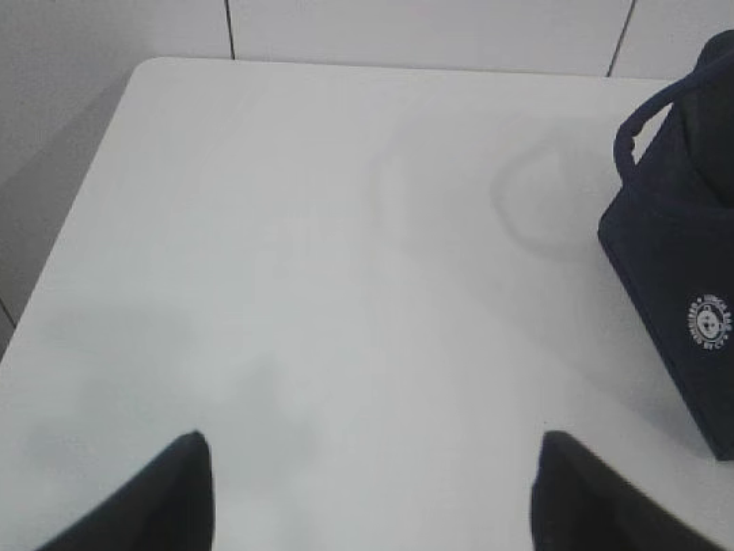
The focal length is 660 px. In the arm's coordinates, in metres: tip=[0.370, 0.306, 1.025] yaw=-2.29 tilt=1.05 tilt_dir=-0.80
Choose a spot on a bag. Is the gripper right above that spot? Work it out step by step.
Bag: pixel (719, 312)
Where the gripper would land: below the picture
Offset right in the picture ≈ 0.199 m
Offset up in the picture ≈ 0.166 m
Picture right, in the arm's axes = (cos(yaw), sin(yaw)) = (cos(-2.29), sin(-2.29)) = (-0.659, -0.752)
Picture up, in the arm's axes = (-sin(yaw), cos(yaw)) = (0.752, -0.659)
Move = offset right × picture right + offset up × picture up = 0.199 × (-0.659, -0.752) + 0.166 × (0.752, -0.659) = (-0.006, -0.259) m
New position = tip + move = (0.370, 0.306) + (-0.006, -0.259) = (0.364, 0.047) m
Length of the move = √((-0.006)² + (-0.259)²) = 0.259 m
Lined up (within 0.02 m)? 0.259 ≥ 0.02, so no
